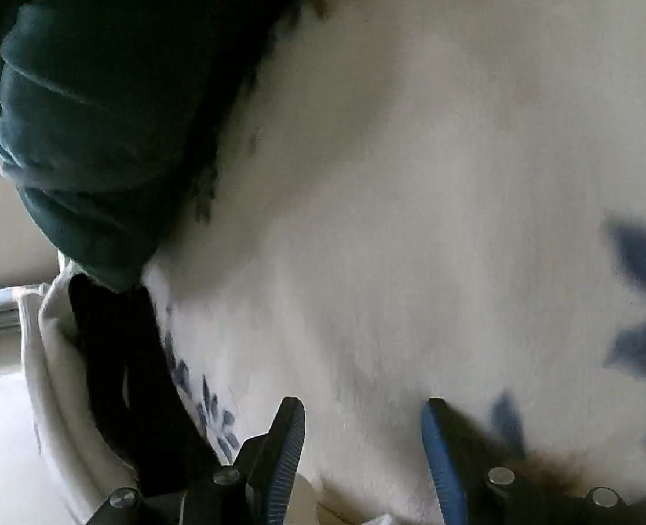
pixel x=149, y=226 depth from viewpoint (centimeters): 24.5
depth to pixel x=470, y=58 (centimeters): 10.8
pixel x=587, y=81 observed depth (centimeters): 8.0
real distance pixel x=587, y=81 to pixel x=181, y=149 (centimeters): 21.3
pixel x=181, y=149 depth (centimeters): 20.8
pixel x=425, y=208 → pixel x=470, y=58 length (centimeters): 6.2
d(pixel x=340, y=135, pixel x=481, y=103) (centimeters): 6.4
pixel x=425, y=208 z-depth (centimeters): 12.4
